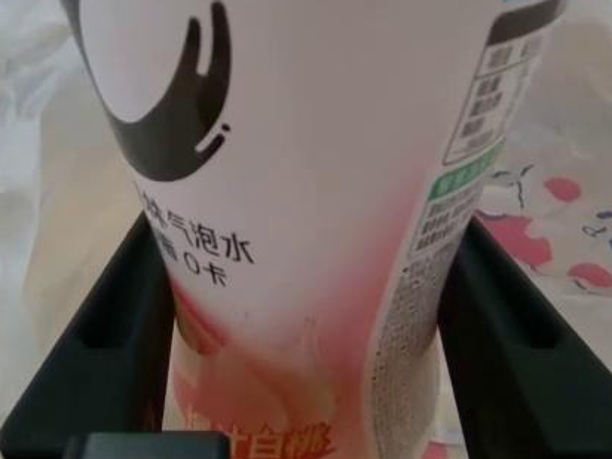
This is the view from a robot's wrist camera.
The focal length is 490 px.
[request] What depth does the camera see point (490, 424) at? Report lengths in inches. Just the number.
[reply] 3.3
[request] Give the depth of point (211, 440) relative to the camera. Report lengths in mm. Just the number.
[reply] 63
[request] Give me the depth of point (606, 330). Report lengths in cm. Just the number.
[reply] 19.0
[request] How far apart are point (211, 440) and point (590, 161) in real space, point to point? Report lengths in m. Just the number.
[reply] 0.235
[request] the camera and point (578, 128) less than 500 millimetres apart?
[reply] yes
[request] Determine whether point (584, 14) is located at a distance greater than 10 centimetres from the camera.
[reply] yes
